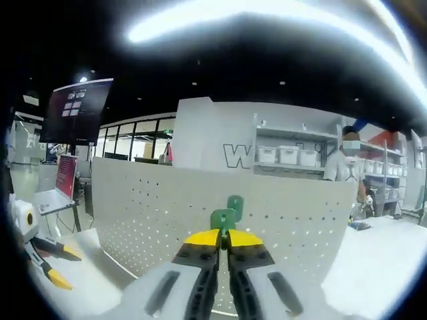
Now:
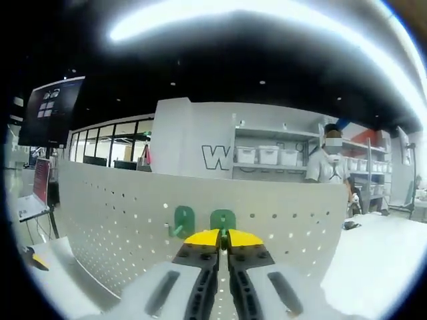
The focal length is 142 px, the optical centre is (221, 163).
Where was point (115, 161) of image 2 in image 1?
[136, 158]
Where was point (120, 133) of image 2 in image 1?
[140, 131]
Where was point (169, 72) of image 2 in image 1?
[190, 72]
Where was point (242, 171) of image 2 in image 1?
[262, 170]
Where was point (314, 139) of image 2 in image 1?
[332, 140]
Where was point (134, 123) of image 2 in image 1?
[155, 121]
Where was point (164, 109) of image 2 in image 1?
[186, 108]
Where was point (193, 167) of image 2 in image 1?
[215, 165]
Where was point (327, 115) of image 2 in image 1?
[345, 116]
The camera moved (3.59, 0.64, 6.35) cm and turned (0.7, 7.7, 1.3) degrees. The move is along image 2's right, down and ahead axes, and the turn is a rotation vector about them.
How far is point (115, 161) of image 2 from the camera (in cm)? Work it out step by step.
Same point in image 1: (136, 158)
Lens distortion: too large to triangulate
Estimated depth ≈ 314.4 cm
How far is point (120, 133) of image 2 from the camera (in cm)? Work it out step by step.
Same point in image 1: (140, 131)
Lens distortion: too large to triangulate
Estimated depth ≈ 351.9 cm
